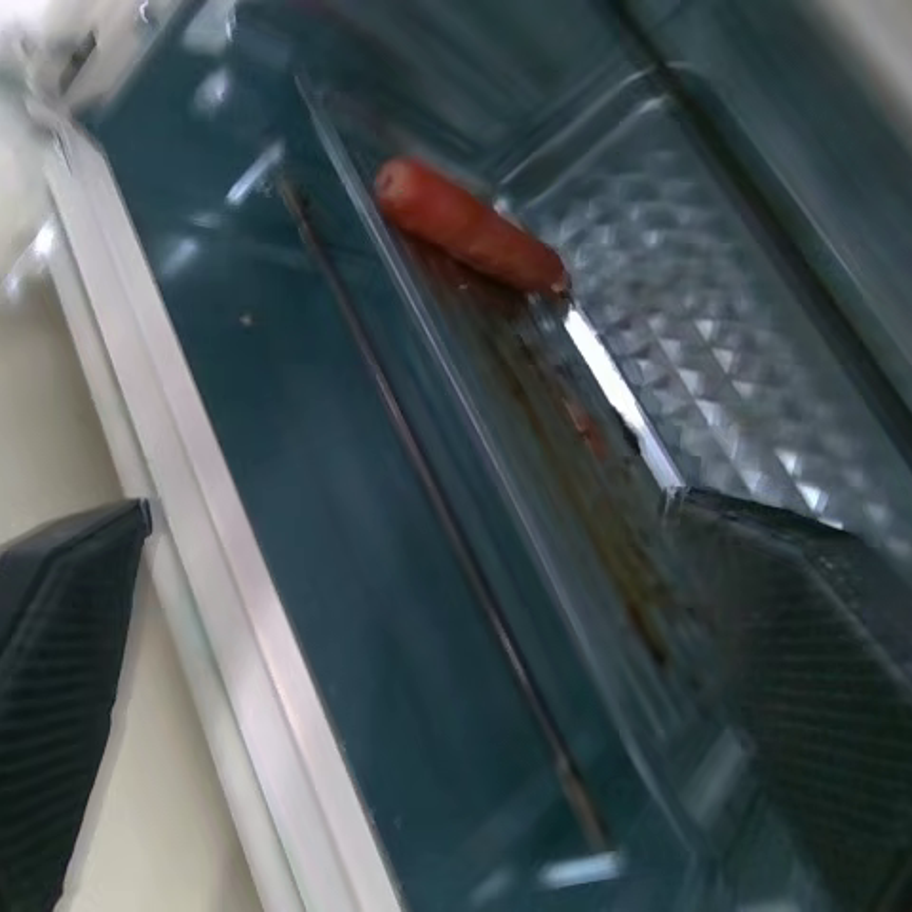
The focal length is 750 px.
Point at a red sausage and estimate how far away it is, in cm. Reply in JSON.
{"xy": [420, 200], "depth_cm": 23.7}
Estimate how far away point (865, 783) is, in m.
0.065
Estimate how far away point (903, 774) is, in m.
0.060
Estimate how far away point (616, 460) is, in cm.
31.4
